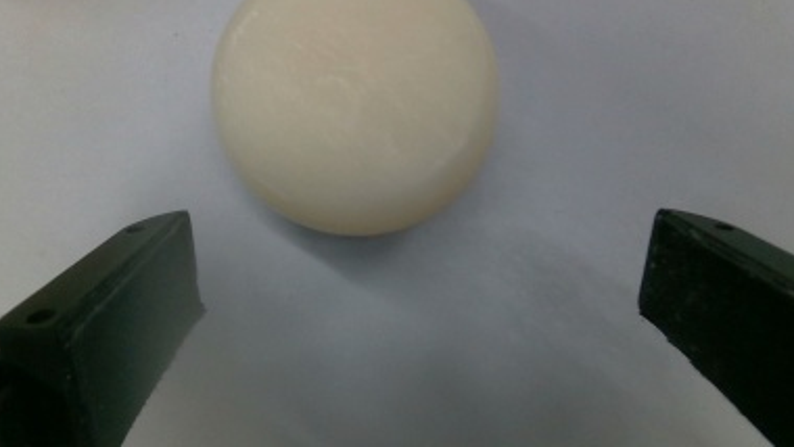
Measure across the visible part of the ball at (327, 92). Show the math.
Actual span ≈ 6.2 cm
Endpoints: (214, 92), (496, 92)
Span in the image = 496 - 214 = 282 px
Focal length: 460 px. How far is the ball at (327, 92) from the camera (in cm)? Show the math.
Depth = focal length * actual span / span in the image = 460 * 6.2 / 282 = 10.1 cm
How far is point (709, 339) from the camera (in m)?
0.075
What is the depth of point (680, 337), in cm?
8.1
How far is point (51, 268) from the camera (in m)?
0.130
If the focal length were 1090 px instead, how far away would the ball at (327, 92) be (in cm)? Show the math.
Depth = focal length * actual span / span in the image = 1090 * 6.2 / 282 = 24.0 cm
